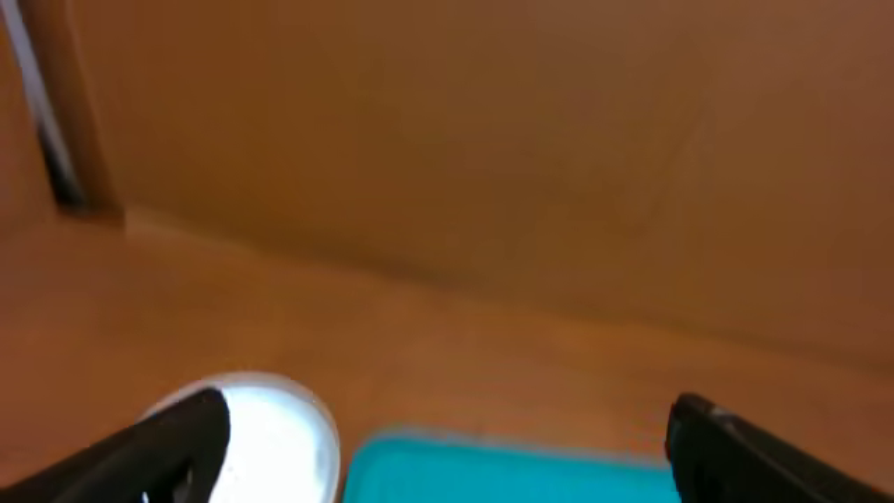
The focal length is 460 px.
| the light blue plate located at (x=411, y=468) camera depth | 47.1 centimeters |
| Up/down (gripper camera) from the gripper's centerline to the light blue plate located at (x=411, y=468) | Down |
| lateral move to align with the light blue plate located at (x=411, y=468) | 3.9 centimeters to the left |
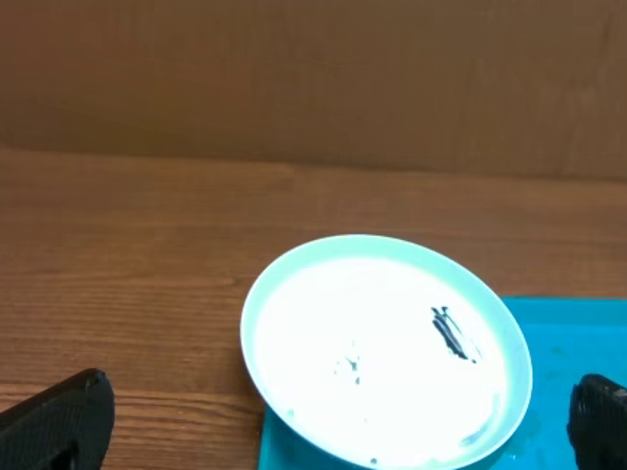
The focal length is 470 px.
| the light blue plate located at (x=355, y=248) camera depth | 36.2 centimeters |
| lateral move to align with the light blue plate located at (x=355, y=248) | 1.0 centimeters to the right |
